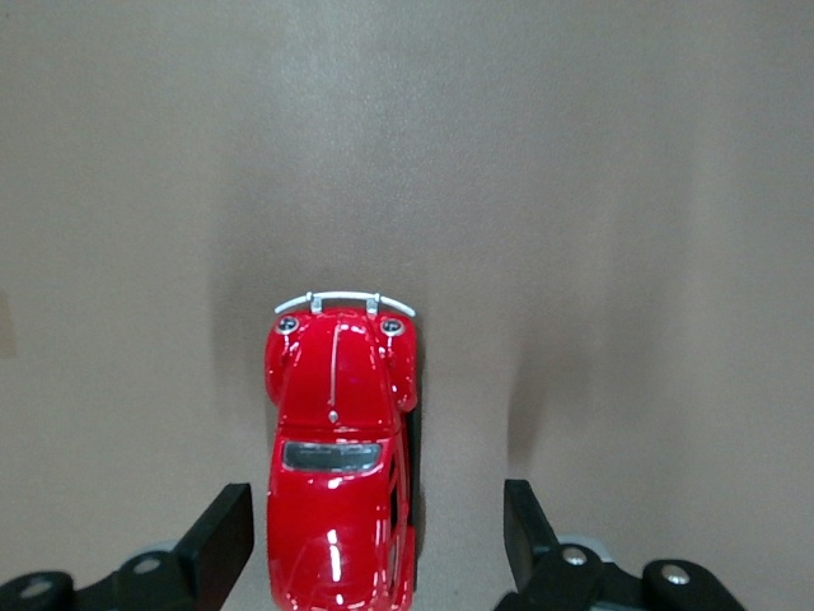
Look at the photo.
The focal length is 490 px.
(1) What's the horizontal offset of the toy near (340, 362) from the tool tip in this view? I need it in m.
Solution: 0.009 left
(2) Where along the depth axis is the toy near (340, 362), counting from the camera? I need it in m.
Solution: 0.132
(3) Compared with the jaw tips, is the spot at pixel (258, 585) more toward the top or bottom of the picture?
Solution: bottom
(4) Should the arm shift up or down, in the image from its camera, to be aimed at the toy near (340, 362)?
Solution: up
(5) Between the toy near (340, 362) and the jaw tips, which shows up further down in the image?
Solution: the jaw tips
